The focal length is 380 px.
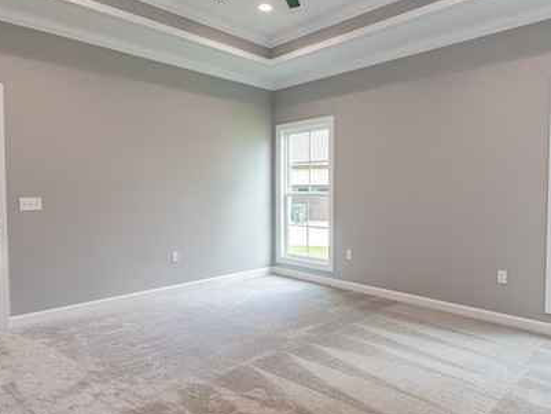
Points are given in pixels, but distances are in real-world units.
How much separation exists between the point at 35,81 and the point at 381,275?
163 inches

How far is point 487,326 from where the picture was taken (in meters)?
3.45

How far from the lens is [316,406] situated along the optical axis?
88.2 inches

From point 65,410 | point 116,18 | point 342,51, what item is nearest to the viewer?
point 65,410

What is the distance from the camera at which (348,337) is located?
3.26 m

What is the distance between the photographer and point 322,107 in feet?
16.7

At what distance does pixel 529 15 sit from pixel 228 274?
4416mm

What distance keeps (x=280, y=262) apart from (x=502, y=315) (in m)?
3.09

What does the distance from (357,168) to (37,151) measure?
3.42 metres

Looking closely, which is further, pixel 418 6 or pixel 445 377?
pixel 418 6

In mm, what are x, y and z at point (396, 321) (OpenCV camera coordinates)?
(1181, 1106, 3636)

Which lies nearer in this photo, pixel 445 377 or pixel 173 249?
pixel 445 377

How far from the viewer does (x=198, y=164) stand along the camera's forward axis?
500cm

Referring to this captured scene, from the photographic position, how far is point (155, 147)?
4.61m

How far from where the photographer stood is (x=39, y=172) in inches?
151

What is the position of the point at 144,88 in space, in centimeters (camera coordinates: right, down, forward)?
(-148, -135, 449)

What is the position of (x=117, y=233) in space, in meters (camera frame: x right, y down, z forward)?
(-1.73, 0.29, 4.34)

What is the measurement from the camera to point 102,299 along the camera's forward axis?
4.24 meters

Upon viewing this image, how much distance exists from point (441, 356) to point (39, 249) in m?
3.75

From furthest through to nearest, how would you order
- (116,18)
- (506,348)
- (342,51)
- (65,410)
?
(342,51) > (116,18) > (506,348) > (65,410)

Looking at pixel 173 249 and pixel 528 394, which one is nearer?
pixel 528 394

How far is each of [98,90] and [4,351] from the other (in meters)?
2.59

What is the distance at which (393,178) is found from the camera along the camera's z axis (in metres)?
4.35
